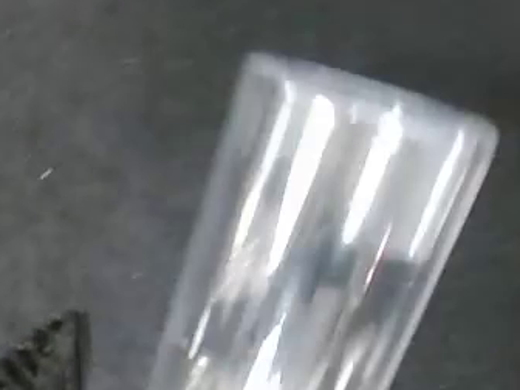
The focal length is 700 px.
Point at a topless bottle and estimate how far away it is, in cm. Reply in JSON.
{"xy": [307, 325], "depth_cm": 16.1}
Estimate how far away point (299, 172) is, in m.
0.155
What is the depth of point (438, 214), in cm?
15.3
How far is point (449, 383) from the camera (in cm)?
16.2
